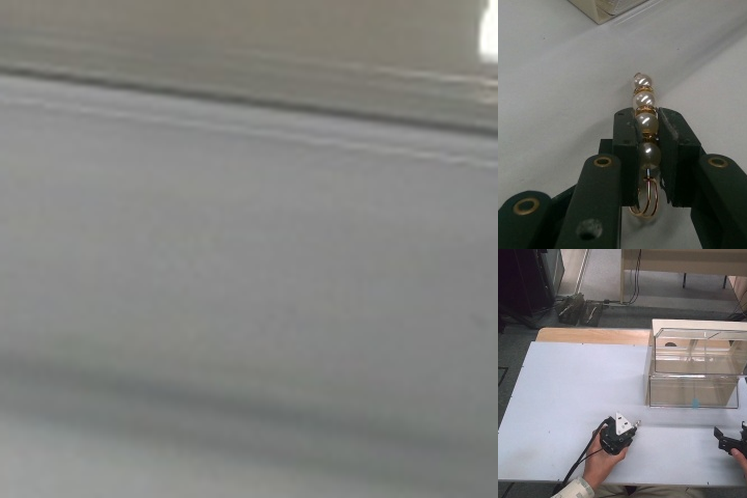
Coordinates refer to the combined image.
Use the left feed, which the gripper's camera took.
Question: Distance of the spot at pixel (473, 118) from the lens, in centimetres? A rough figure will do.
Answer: 18 centimetres

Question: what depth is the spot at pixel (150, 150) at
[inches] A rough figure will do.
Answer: 7 inches

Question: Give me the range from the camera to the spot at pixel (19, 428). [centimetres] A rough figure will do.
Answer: 15 centimetres

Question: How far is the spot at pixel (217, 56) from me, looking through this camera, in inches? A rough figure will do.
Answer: 8 inches

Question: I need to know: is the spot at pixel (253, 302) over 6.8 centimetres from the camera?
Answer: yes

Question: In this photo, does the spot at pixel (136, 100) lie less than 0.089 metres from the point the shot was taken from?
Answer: no

